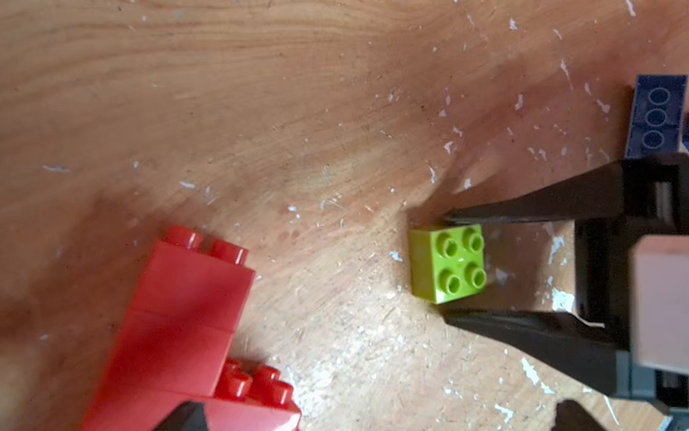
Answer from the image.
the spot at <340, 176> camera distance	19 centimetres
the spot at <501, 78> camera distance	23 centimetres
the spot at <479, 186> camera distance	22 centimetres
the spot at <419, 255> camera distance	20 centimetres
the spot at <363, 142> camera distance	19 centimetres
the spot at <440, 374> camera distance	21 centimetres
